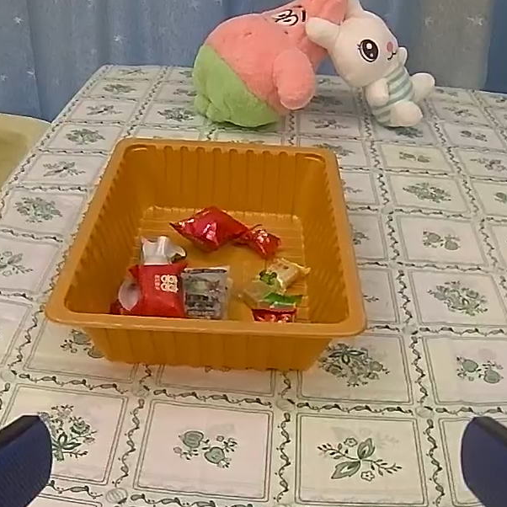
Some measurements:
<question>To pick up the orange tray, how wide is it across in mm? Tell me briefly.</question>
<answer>215 mm or so.</answer>
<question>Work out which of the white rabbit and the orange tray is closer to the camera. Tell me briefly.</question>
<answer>The orange tray is the nearer one.</answer>
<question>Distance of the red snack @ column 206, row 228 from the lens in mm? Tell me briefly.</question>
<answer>Its depth is about 557 mm.</answer>
